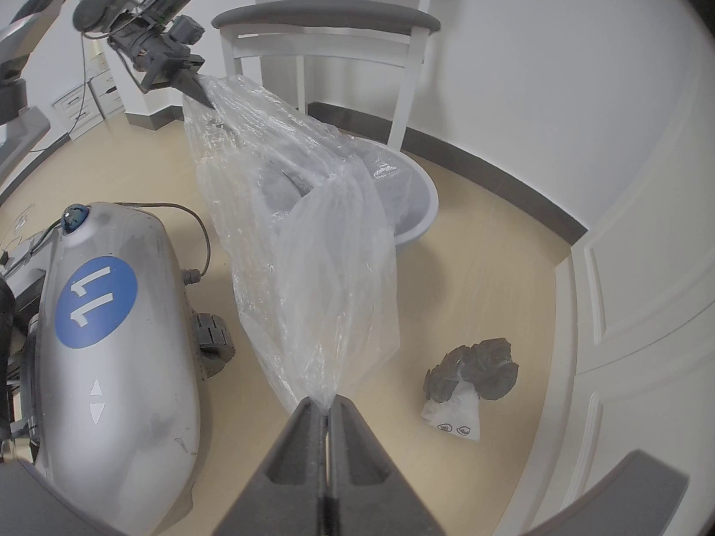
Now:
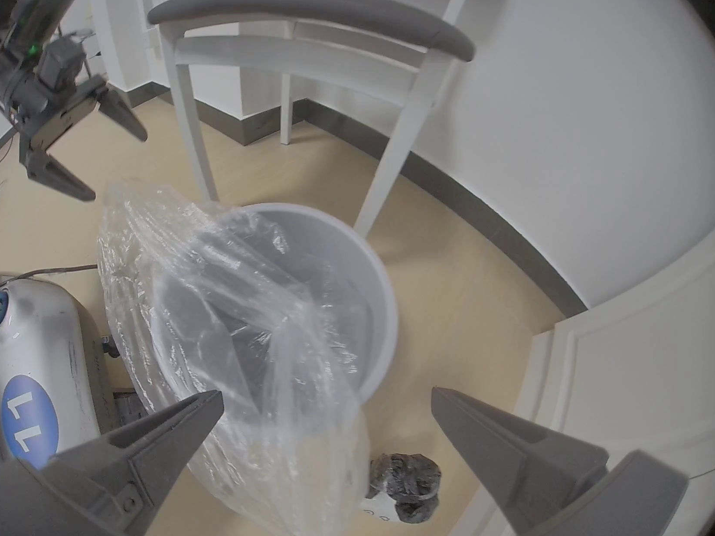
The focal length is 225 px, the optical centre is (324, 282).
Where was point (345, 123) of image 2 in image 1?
[352, 117]
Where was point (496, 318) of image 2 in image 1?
[517, 252]
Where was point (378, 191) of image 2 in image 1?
[397, 132]
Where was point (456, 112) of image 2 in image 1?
[443, 89]
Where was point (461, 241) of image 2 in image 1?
[471, 196]
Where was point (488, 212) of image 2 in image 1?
[488, 168]
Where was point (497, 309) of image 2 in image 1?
[515, 245]
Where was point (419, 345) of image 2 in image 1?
[454, 273]
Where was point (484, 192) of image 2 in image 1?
[481, 151]
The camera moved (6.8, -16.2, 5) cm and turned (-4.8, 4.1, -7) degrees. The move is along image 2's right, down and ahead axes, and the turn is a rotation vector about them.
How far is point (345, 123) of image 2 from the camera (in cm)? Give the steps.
Match in image 1: (352, 117)
Lens distortion: too large to triangulate
Depth by eye ≈ 66.5 cm
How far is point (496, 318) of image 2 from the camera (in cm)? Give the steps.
Match in image 1: (517, 252)
Lens distortion: too large to triangulate
Depth by eye ≈ 50.8 cm
